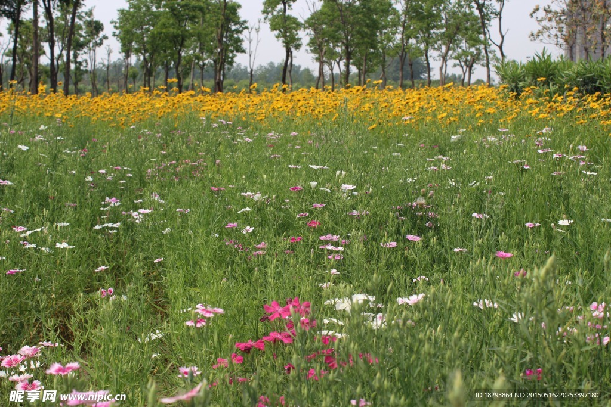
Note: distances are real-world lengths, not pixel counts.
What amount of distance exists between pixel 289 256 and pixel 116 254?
1.44 meters

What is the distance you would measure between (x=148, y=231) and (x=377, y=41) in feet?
155

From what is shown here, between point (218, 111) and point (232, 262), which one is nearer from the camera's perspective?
point (232, 262)

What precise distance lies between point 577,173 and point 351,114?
3.38 meters

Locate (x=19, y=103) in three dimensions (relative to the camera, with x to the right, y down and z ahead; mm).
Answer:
(-6645, -2328, 10812)

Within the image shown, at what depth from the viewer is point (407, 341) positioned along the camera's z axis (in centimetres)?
145

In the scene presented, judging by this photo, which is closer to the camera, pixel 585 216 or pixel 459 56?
pixel 585 216

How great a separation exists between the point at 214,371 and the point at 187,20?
4656 centimetres

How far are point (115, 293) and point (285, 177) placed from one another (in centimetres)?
177

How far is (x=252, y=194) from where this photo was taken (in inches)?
139

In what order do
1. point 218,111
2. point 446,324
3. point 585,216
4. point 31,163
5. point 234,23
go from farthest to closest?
point 234,23 → point 218,111 → point 31,163 → point 585,216 → point 446,324

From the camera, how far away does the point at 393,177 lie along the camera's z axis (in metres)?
3.93

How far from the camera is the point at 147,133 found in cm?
723

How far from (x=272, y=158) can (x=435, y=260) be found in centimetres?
269

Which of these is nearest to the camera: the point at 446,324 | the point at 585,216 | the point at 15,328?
the point at 446,324

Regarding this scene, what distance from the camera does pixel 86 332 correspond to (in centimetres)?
231

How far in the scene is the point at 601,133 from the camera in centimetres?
545

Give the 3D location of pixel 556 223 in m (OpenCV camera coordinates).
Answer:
(1.68, 0.14, 3.12)

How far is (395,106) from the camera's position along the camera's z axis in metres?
7.96

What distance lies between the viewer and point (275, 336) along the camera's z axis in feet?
6.07

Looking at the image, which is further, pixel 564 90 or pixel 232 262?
pixel 564 90

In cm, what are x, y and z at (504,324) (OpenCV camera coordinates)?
(74, 45, 174)

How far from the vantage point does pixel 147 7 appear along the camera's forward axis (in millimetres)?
49844
